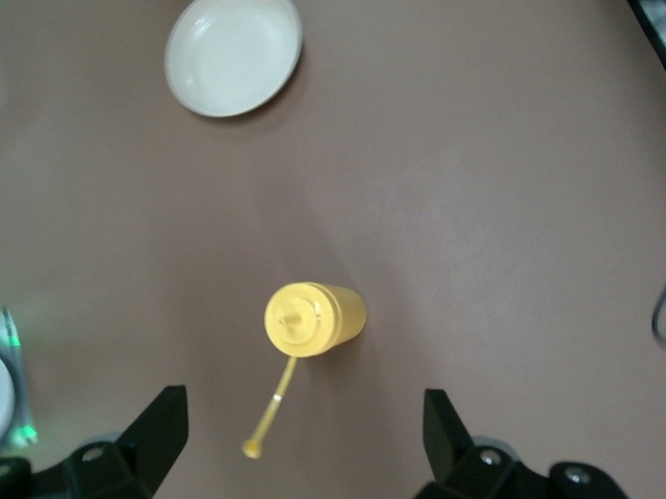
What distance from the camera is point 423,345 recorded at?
1.534 ft

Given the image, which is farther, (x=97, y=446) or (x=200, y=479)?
(x=200, y=479)

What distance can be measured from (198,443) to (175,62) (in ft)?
1.724

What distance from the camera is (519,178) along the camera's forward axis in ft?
1.527

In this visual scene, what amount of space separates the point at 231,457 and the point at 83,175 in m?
0.466

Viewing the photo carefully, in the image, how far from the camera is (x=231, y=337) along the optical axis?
52.3 centimetres

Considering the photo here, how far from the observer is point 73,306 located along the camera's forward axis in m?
0.585

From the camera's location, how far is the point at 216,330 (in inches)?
20.83

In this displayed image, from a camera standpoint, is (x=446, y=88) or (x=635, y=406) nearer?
(x=635, y=406)

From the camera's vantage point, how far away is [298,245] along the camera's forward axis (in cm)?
51.7

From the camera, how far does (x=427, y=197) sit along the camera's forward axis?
487 millimetres

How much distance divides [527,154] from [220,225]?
1.297 ft

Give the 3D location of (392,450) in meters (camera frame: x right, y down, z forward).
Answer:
(0.066, 0.230, 0.461)

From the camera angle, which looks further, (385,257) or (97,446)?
(385,257)

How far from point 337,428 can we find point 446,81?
0.446m

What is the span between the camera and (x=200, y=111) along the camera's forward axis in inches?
21.56

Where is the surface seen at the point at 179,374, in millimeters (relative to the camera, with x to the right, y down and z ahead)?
(-208, 165, 534)
